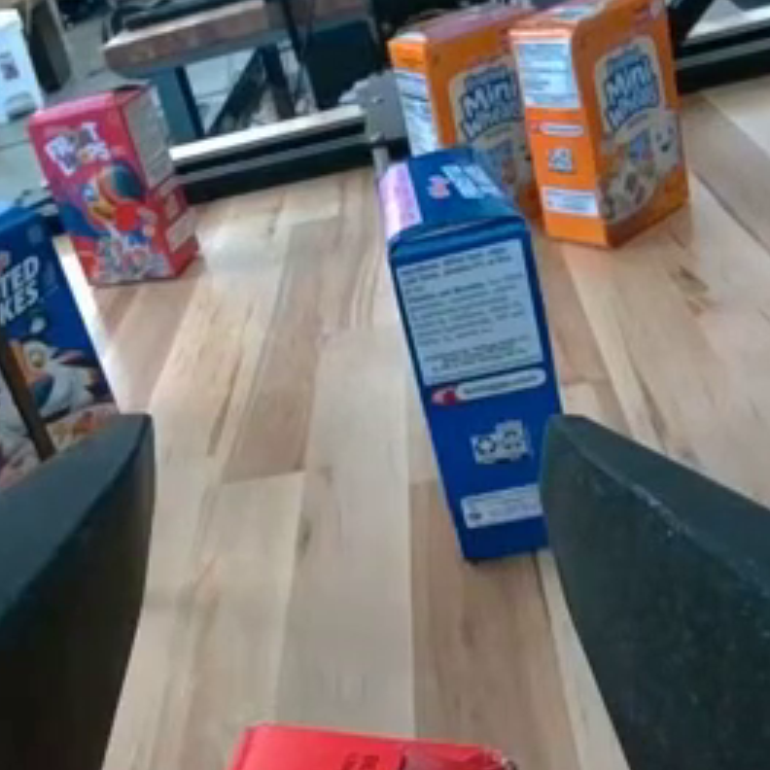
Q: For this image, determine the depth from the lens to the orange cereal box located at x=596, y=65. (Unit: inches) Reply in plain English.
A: The orange cereal box located at x=596, y=65 sits 18.5 inches from the camera.
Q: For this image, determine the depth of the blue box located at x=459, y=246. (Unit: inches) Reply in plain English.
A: The blue box located at x=459, y=246 sits 10.8 inches from the camera.
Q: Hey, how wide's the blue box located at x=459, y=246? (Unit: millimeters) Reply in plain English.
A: A gripper closing on the blue box located at x=459, y=246 needs an opening of about 40 millimeters.
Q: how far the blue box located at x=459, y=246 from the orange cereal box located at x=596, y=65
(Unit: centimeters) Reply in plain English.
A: The orange cereal box located at x=596, y=65 lies at a distance from the blue box located at x=459, y=246 of about 24.5 centimeters.
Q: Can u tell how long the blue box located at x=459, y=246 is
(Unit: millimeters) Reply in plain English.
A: At full length, the blue box located at x=459, y=246 measures close to 137 millimeters.
